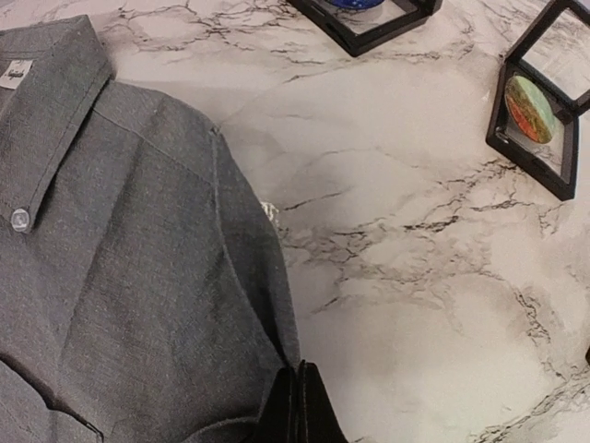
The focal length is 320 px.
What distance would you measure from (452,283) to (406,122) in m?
0.08

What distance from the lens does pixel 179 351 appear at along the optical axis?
115mm

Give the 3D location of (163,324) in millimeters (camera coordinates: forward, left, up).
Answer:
(117, 50, -42)

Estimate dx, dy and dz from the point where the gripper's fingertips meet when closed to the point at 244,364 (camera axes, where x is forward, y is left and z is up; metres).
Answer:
(0.022, 0.018, -0.005)

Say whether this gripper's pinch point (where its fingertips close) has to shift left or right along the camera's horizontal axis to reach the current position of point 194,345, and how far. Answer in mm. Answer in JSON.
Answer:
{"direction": "left", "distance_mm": 38}

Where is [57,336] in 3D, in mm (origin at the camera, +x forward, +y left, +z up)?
(113, 105, -54)

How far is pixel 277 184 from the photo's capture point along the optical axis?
142 millimetres

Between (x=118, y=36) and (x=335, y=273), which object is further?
(x=118, y=36)

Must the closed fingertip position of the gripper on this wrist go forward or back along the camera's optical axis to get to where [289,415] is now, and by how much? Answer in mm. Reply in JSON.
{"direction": "back", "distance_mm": 28}

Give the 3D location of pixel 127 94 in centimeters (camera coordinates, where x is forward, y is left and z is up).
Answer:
(14.4, 8.4, 6.5)

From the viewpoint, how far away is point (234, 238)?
0.418ft

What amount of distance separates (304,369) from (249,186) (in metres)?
0.08

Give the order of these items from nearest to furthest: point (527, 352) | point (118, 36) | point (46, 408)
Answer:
point (46, 408), point (527, 352), point (118, 36)

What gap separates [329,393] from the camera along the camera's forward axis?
0.12 metres

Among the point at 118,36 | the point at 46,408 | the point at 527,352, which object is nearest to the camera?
the point at 46,408

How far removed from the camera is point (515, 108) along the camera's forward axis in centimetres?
13.7

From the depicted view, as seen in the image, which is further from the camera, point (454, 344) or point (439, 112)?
point (439, 112)

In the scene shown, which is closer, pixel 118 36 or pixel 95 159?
pixel 95 159

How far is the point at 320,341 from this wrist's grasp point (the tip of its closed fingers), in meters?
0.04

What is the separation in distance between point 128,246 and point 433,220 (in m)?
0.14

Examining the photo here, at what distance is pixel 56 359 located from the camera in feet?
0.36

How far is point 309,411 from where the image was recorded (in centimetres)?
6.7

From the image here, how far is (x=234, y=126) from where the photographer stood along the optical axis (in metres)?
0.15

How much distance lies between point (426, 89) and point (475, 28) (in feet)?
0.28

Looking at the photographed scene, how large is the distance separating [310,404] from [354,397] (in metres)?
0.07

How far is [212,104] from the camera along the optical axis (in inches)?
5.93

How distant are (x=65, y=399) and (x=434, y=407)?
0.17 m
